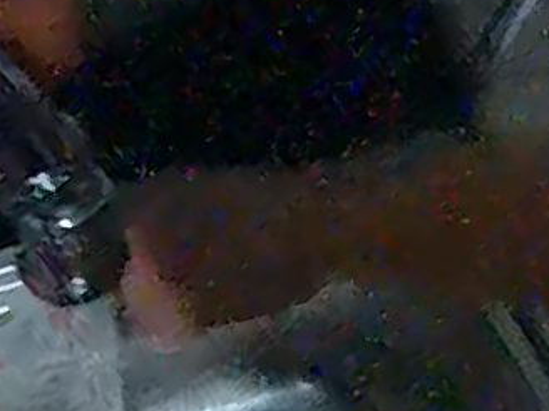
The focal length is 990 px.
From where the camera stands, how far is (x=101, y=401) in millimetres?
644

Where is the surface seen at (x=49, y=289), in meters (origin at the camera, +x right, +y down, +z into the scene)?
(-0.146, 0.055, 0.647)

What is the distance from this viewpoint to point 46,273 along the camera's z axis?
0.65 meters

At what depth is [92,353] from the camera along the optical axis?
2.129ft

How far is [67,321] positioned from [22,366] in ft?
0.13

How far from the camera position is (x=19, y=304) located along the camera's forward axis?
64.1cm

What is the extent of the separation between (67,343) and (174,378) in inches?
2.88

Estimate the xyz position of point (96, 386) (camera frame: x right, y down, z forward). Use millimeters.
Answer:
(-115, 117, 646)

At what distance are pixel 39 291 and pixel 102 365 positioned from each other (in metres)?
0.06

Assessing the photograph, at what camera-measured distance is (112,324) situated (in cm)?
65.5

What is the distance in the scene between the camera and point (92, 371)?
2.125 feet

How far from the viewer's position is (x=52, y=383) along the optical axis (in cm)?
64.1

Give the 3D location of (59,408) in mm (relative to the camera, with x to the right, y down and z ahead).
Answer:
(-136, 129, 638)

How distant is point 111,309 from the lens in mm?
656

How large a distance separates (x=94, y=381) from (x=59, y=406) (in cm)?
2.6

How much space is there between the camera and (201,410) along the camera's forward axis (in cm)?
65.4
